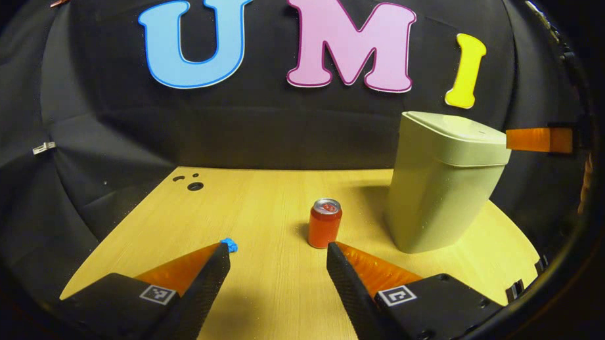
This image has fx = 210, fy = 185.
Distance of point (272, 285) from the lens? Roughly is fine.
Close to 32 cm.
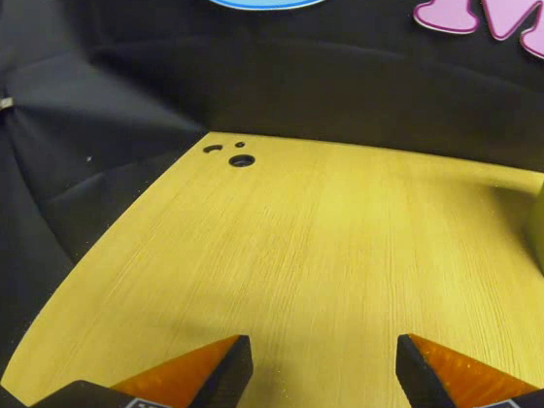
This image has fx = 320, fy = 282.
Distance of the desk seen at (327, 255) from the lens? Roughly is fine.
Close to 41 cm.
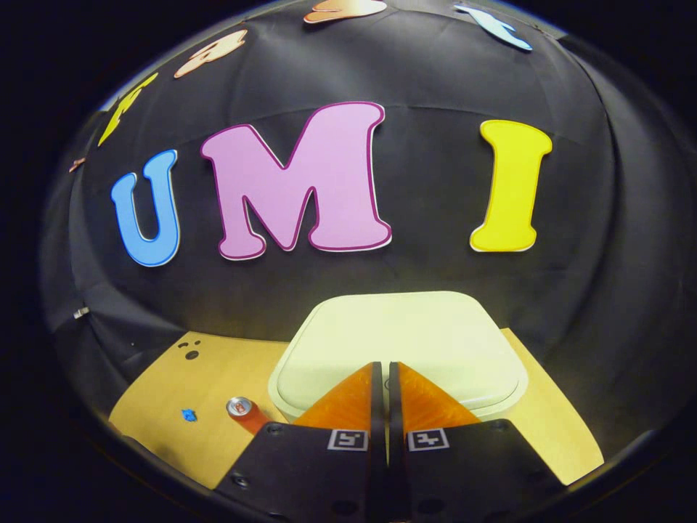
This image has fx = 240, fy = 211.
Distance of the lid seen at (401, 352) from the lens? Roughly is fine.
Close to 18 cm.
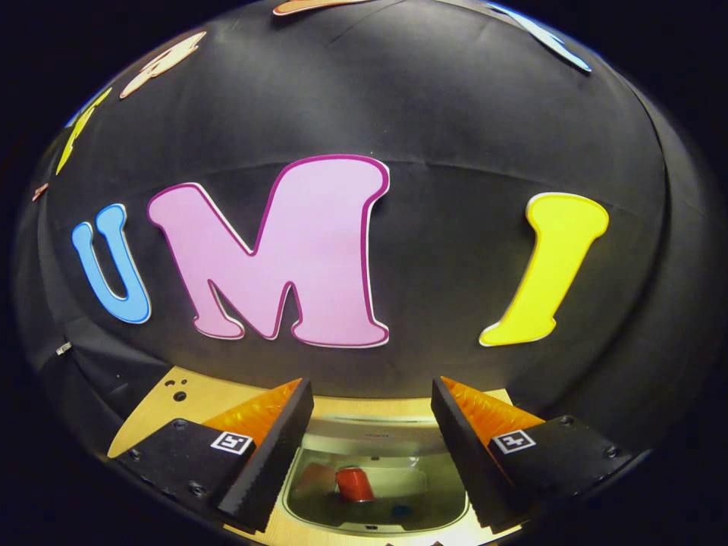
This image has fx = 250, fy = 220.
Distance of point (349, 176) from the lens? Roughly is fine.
Close to 23 cm.
